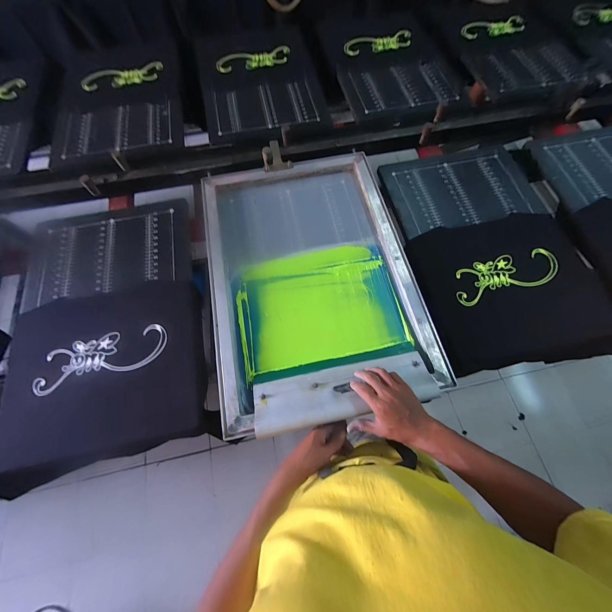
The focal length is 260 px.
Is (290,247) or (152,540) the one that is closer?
(290,247)

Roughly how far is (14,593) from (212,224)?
1.62m

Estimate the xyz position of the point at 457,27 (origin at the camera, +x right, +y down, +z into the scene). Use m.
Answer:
(0.560, -1.031, 0.967)

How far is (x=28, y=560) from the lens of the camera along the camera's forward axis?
3.442 ft

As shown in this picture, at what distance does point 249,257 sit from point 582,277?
816 millimetres

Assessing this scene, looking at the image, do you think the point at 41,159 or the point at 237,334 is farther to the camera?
the point at 41,159

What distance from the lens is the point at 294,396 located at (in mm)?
504

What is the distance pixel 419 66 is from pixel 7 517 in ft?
7.82

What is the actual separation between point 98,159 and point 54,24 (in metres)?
0.88

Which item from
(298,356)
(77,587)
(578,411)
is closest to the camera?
(298,356)

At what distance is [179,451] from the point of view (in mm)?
1209

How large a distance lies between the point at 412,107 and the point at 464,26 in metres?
0.49

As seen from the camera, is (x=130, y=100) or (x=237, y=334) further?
(x=130, y=100)

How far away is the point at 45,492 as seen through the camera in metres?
1.11

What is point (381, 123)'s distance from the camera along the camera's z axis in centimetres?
83.4

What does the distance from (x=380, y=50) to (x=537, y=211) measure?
2.652 feet

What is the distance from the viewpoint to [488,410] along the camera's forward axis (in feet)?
4.07

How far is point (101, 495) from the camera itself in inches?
44.76

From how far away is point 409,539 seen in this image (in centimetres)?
23.7

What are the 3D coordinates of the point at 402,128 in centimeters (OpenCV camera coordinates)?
(30.8, -56.3, 83.0)

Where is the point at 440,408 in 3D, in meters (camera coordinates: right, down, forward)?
(0.637, 0.488, 1.241)

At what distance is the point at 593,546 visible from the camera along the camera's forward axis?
253mm

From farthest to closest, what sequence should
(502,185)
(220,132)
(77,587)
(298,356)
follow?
(77,587)
(220,132)
(502,185)
(298,356)
